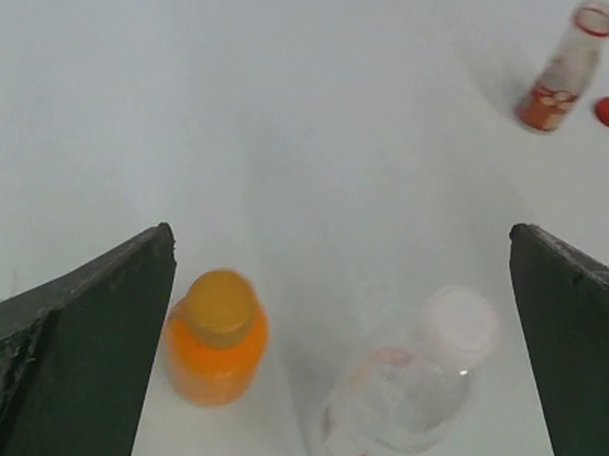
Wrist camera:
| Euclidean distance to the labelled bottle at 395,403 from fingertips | 163 mm. |
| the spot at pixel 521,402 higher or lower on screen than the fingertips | Lower. |
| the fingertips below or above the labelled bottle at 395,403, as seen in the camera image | Above. |
